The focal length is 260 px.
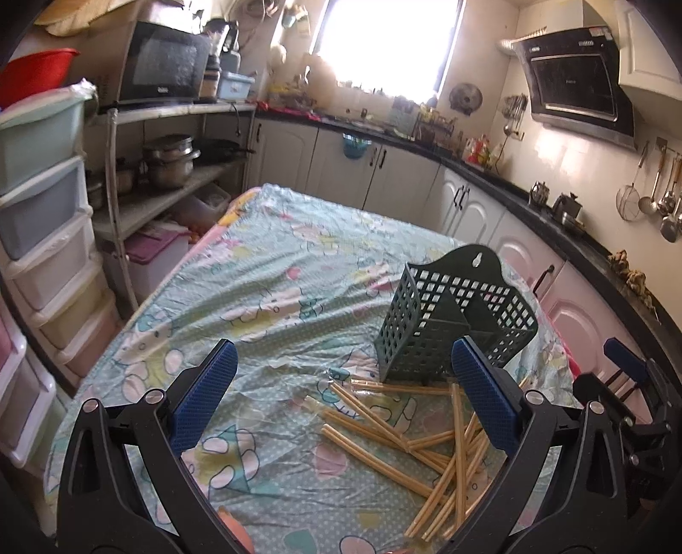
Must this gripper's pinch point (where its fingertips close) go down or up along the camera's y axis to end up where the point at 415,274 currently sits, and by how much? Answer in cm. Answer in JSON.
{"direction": "up", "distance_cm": 3.2}

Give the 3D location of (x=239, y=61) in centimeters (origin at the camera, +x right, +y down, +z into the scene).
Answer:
(-62.6, -130.5, 114.8)

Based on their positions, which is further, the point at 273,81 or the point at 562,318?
the point at 273,81

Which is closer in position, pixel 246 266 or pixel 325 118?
pixel 246 266

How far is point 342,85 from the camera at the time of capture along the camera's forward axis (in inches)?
68.67

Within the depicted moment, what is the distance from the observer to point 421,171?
1.580 metres

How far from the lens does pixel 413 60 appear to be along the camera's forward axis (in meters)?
1.625

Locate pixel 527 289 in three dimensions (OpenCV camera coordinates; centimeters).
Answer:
(49.1, 4.6, 56.1)

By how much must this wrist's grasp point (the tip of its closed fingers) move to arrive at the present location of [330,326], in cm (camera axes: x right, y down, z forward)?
(-1.2, 3.5, 20.1)

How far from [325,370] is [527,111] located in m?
2.174

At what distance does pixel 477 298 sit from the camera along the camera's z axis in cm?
29.6

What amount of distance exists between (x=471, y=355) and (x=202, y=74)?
109.1 centimetres

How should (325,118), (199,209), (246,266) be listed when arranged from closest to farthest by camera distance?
(246,266) < (199,209) < (325,118)

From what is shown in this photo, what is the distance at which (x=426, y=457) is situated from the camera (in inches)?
8.07

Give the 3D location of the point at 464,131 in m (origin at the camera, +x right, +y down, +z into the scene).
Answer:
(1.040, -1.168, 1.798)

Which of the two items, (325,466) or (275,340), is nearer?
(325,466)

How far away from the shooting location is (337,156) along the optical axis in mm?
1547

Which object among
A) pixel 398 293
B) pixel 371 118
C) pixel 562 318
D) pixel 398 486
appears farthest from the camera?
pixel 371 118

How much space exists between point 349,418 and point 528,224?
84.9cm

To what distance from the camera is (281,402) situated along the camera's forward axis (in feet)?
0.751

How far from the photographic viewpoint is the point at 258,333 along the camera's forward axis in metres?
0.288

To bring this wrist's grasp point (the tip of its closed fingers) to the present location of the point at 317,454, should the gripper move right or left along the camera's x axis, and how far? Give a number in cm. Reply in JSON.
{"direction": "left", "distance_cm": 2.0}

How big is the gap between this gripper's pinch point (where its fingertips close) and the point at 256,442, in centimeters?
15.1

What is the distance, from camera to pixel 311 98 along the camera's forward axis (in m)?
1.727

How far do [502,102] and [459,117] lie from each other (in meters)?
0.462

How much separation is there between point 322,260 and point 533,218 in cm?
72.2

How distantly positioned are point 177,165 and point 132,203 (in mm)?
230
